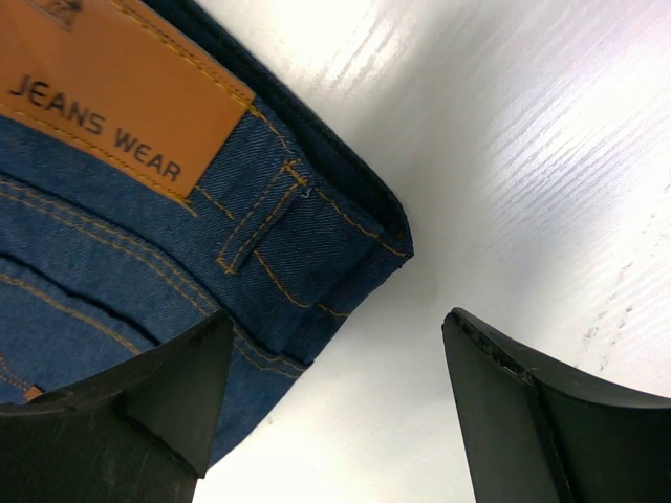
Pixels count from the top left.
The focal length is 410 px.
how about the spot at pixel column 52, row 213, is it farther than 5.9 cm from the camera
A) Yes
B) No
A
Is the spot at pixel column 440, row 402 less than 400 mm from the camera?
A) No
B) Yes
B
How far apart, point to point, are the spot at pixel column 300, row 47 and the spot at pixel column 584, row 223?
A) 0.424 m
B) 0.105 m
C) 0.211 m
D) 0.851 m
B
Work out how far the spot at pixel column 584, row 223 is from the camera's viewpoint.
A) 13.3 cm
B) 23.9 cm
A
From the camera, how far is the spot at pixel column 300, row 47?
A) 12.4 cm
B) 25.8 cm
A
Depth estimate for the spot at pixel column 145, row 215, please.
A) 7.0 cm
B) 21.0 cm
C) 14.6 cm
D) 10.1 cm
C
